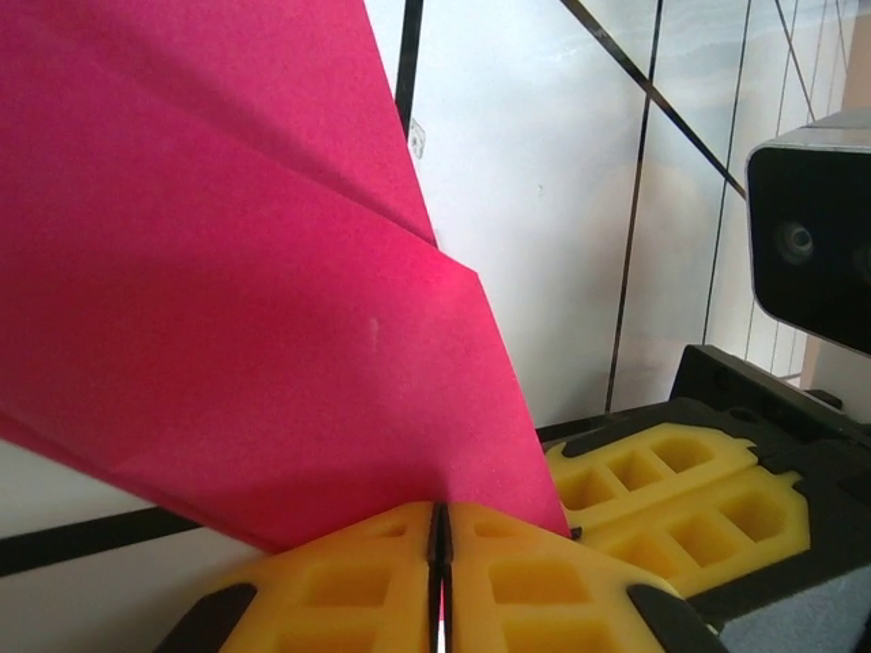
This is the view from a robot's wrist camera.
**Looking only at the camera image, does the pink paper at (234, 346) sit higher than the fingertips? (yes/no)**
Yes.

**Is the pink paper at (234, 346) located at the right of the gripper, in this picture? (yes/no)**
No.

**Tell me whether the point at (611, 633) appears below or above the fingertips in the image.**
Below.

